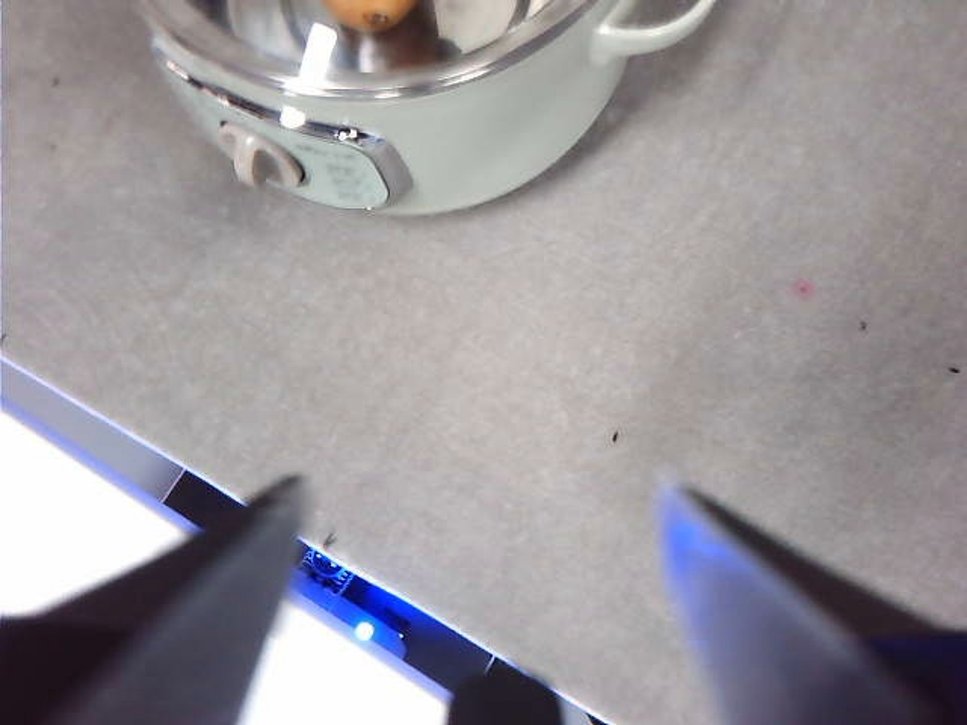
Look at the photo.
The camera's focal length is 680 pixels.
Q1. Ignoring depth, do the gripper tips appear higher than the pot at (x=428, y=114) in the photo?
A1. No.

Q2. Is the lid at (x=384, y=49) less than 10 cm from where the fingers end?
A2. No.

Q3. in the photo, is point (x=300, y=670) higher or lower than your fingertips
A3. Point (x=300, y=670) is lower in the photo.

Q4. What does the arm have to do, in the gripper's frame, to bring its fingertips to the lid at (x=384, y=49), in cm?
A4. Measured from the fingertips in the gripper's frame, the lid at (x=384, y=49) lies 5.6 cm to the left, 9.4 cm up and 27.2 cm forward.

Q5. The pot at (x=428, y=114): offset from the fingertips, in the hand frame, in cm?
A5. Go 2.7 cm to the left, 6.5 cm up and 18.0 cm forward.

